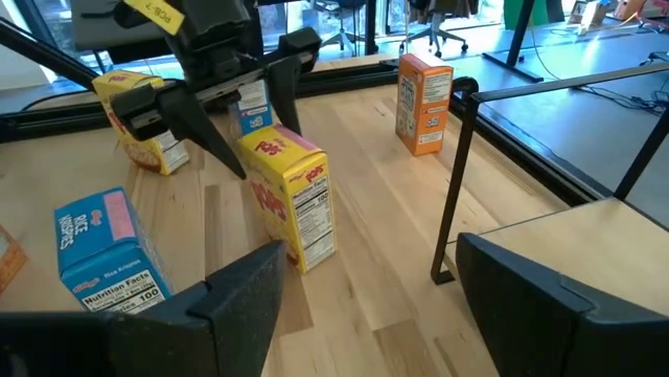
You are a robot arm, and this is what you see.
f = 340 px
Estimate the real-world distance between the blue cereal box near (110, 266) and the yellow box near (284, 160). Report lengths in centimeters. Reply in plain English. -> Measured point to point, the blue cereal box near (110, 266) and the yellow box near (284, 160) are 13.2 centimeters apart.
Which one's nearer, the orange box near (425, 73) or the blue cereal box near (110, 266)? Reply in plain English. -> In this photo, of the orange box near (425, 73) and the blue cereal box near (110, 266), the one closer to the camera is the blue cereal box.
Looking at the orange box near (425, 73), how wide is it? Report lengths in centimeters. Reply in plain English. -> Measured across, the orange box near (425, 73) comes to 7.1 centimeters.
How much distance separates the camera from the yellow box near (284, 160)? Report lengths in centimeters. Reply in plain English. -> Along the camera's viewing axis, the yellow box near (284, 160) is 26.4 centimeters out.
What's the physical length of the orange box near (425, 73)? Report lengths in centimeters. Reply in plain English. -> The longest measurement of the orange box near (425, 73) is around 13.0 centimeters.
